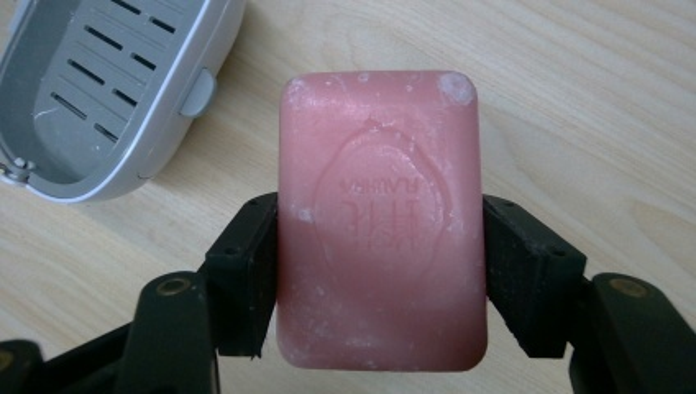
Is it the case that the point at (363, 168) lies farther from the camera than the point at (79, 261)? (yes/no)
no
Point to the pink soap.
(378, 217)
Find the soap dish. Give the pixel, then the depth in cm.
(99, 91), 15.2 cm
